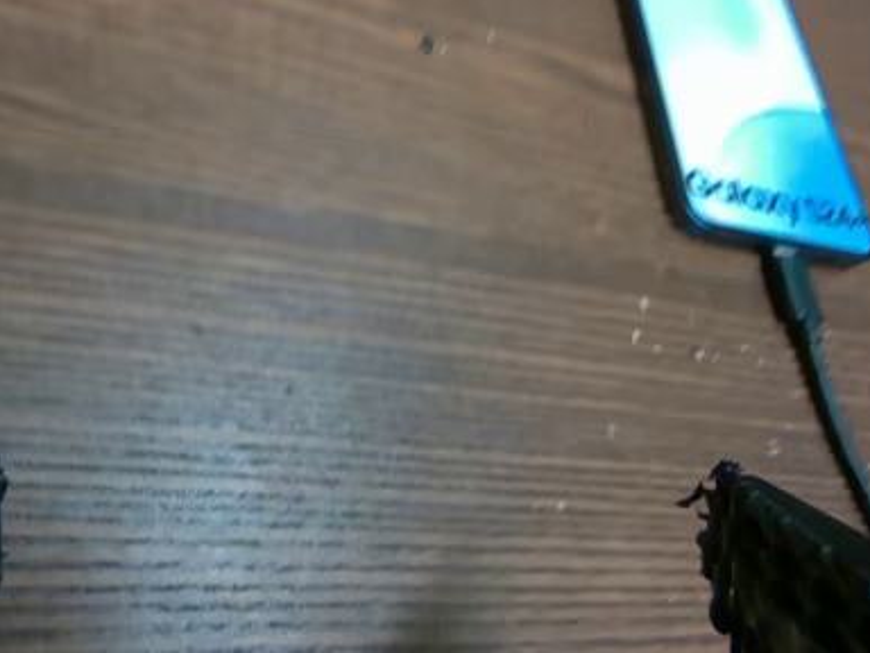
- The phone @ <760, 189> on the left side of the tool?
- no
